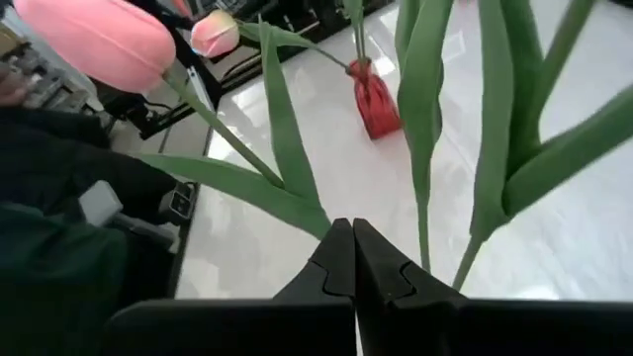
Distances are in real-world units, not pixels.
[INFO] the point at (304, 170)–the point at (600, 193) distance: 31.4 centimetres
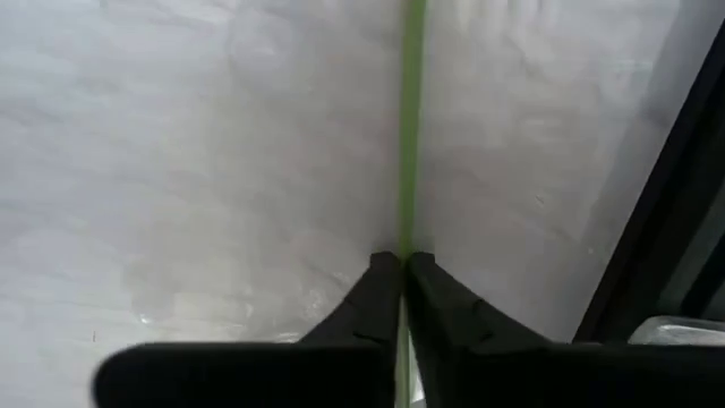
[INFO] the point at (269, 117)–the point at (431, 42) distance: 4.4 centimetres
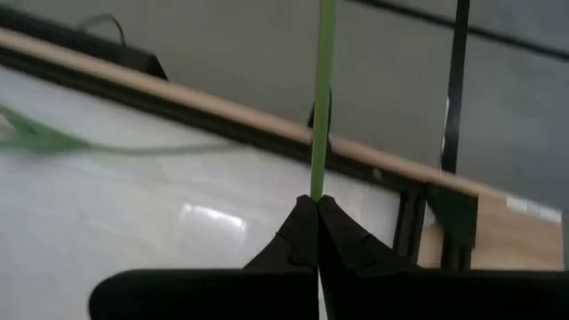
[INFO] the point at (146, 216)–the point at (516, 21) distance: 198.1 centimetres
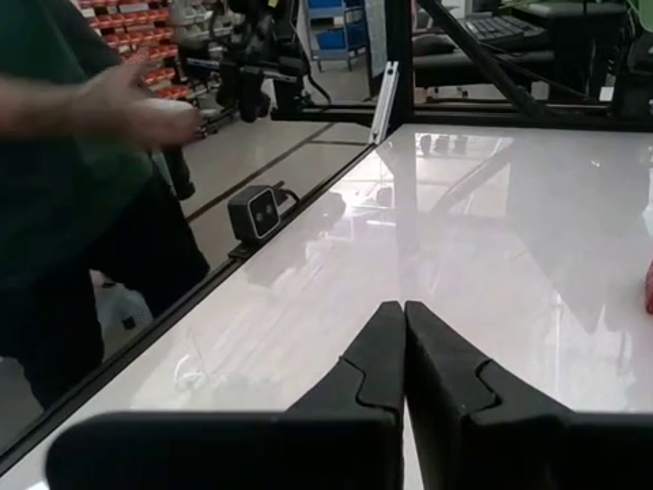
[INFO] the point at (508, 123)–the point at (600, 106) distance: 15.1 centimetres
